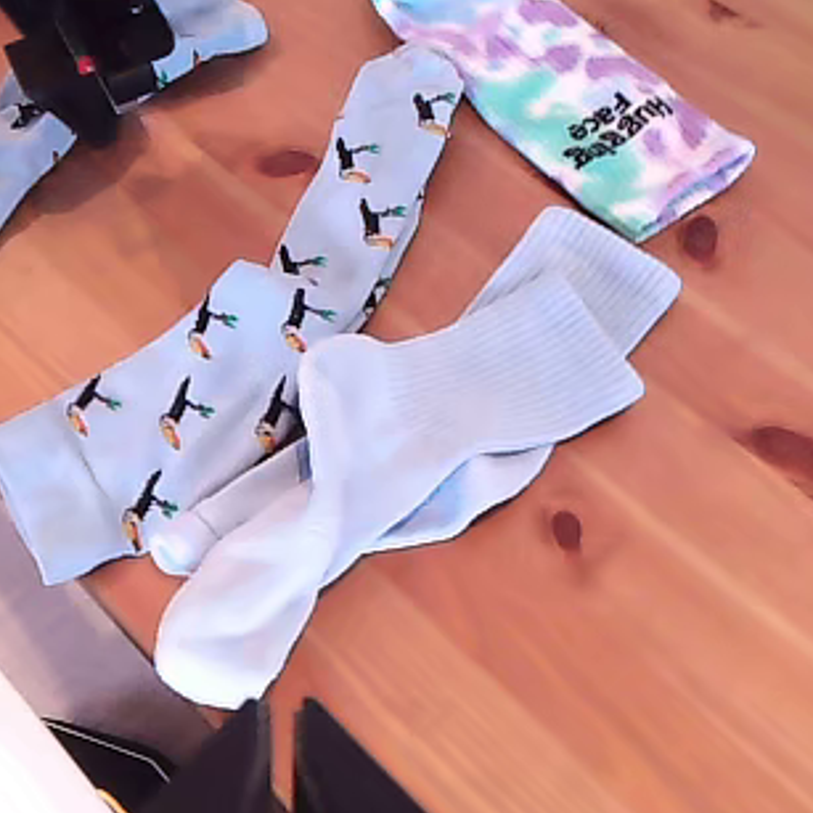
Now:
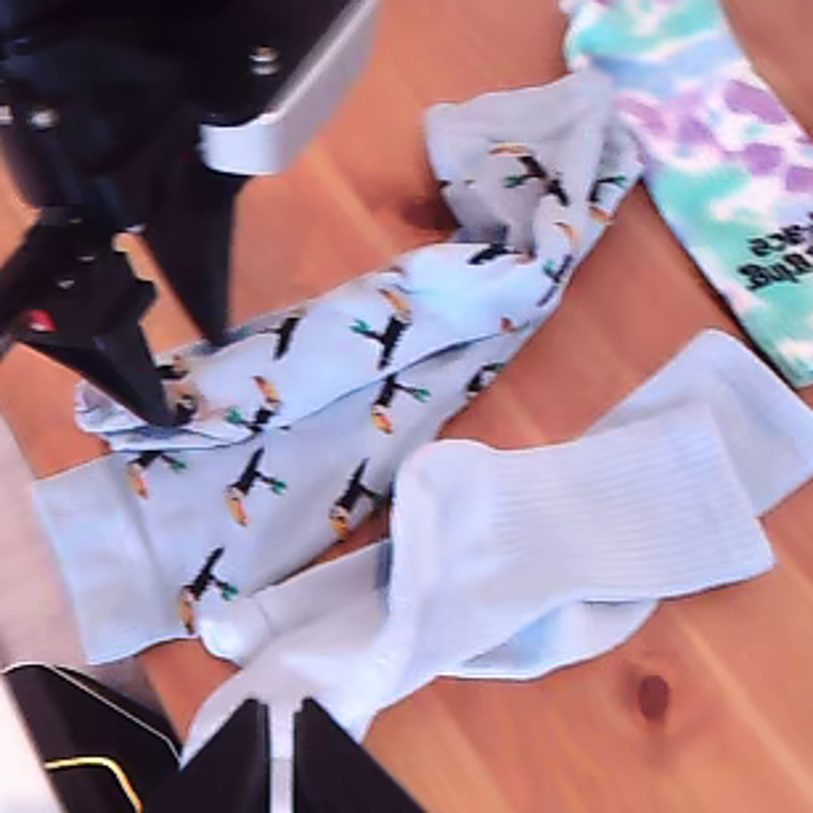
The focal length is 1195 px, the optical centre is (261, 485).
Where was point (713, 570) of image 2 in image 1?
[594, 408]
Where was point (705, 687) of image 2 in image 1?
[609, 511]
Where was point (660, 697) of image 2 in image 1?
[572, 529]
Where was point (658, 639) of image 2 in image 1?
[559, 479]
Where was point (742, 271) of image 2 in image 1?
[566, 154]
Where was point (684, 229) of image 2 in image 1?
[509, 130]
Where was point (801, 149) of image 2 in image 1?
[595, 43]
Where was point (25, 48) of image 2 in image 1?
moved
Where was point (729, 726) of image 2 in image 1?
[637, 538]
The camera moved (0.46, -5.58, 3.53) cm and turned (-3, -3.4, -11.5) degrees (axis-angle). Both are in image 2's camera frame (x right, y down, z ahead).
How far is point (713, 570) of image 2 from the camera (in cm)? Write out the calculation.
In image 1: (594, 408)
Lens distortion: small
Corrected for the turn = (594, 408) rotated by (3, 3.4, 11.5) degrees = (688, 420)
Parallax in y = 420 - 570 = -150 px
Pixels from centre = 420 - 485 = -65 px
Depth = (focal length × move down - pixels from centre × move ahead) / parallax = (1195 × (-5.58) - (-65) × 3.53) / (-150) = (-6668.1 - (-229.45)) / (-150) = -6438.65 / (-150) = 42.9 cm
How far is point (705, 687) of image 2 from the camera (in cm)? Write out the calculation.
In image 1: (609, 511)
Lens distortion: small
Corrected for the turn = (609, 511) rotated by (3, 3.4, 11.5) degrees = (680, 526)
Parallax in y = 526 - 687 = -161 px
Pixels from centre = 526 - 485 = 41 px
Depth = (focal length × move down - pixels from centre × move ahead) / parallax = (1195 × (-5.58) - 41 × 3.53) / (-161) = (-6668.1 - 144.73) / (-161) = -6812.83 / (-161) = 42.3 cm
